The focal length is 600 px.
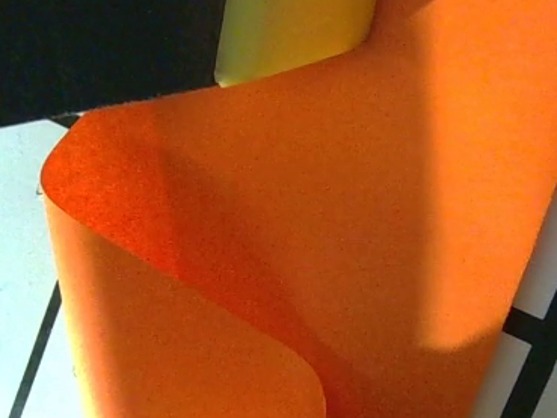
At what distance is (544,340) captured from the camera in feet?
0.272

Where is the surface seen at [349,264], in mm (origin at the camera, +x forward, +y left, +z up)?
(96, -12, -9)

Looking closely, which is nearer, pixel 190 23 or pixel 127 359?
pixel 190 23

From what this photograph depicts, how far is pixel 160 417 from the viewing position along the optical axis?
105mm

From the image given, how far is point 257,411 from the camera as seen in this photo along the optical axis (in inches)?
3.88

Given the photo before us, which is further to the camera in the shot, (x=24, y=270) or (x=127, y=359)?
(x=24, y=270)

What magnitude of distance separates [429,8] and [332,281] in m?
0.046

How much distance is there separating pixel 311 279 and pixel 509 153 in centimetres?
3.7

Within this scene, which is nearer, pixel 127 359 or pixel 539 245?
pixel 539 245

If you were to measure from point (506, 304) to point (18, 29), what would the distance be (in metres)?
0.072

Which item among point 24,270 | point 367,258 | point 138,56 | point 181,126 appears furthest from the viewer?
point 24,270

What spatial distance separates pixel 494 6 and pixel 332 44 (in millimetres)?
25

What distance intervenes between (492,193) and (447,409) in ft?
0.109

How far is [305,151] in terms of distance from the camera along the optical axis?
10.3 cm

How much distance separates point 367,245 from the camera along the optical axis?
0.095 meters

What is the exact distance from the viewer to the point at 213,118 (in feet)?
0.379

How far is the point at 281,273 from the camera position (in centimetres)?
10.3

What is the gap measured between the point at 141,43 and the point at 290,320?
0.051 meters

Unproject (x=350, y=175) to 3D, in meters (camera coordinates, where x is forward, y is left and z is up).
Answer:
(0.098, -0.012, 0.005)

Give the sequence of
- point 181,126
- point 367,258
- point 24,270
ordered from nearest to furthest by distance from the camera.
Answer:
point 367,258, point 181,126, point 24,270

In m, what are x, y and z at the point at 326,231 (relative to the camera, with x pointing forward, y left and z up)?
(0.099, -0.008, -0.004)

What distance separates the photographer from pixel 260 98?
0.362ft

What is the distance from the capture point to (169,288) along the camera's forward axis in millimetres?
111
